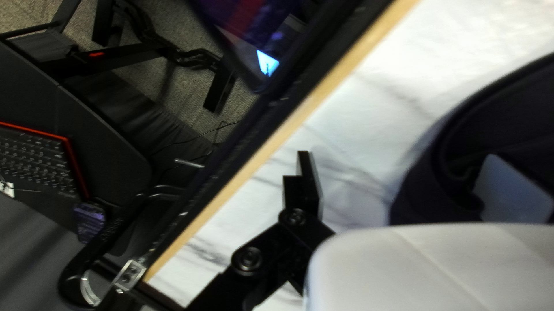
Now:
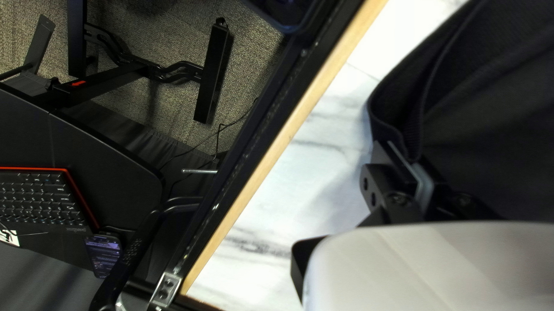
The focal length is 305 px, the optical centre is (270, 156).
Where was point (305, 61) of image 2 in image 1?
[275, 110]
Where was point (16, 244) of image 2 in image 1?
[11, 195]
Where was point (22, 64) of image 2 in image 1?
[49, 21]
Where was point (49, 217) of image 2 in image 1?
[44, 179]
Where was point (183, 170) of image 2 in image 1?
[176, 160]
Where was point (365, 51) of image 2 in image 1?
[323, 117]
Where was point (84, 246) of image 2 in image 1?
[71, 211]
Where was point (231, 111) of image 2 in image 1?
[241, 105]
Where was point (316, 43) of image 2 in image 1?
[284, 98]
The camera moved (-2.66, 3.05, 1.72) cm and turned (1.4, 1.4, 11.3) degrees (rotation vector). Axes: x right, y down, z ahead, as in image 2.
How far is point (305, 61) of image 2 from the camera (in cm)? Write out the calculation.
In image 1: (275, 110)
Lens distortion: small
Corrected for the turn = (275, 110) rotated by (-1.4, -1.4, -11.3) degrees = (259, 118)
Parallax in y = 118 - 61 = 57 px
Pixels from centre = 118 - 156 = -38 px
Depth = (focal length * move down - pixels from centre * move ahead) / parallax = (305 * 3.05 - (-38) * 1.72) / 57 = (930.25 - (-65.36)) / 57 = 995.61 / 57 = 17.5 cm
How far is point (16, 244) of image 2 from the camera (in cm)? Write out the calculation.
In image 1: (11, 195)
Lens distortion: small
Corrected for the turn = (11, 195) rotated by (-1.4, -1.4, -11.3) degrees = (10, 256)
Parallax in y = 256 - 244 = 12 px
Pixels from centre = 256 - 156 = 100 px
Depth = (focal length * move down - pixels from centre * move ahead) / parallax = (305 * 3.05 - 100 * 1.72) / 12 = (930.25 - 172) / 12 = 758.25 / 12 = 63.2 cm
